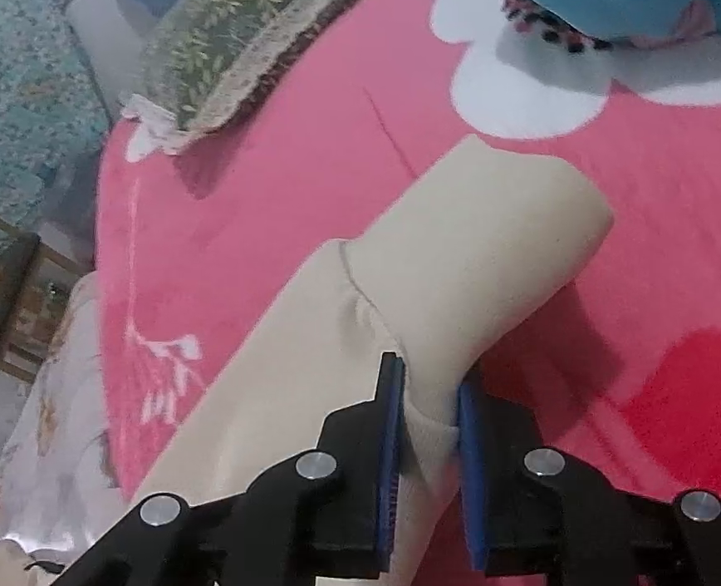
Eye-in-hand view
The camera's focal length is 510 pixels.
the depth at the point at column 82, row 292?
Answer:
532 mm
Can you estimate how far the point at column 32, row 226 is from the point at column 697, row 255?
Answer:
1990 mm
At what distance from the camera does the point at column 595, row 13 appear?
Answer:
175 mm
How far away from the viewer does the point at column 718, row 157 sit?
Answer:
146 mm
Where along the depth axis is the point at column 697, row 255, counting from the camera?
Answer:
138 mm
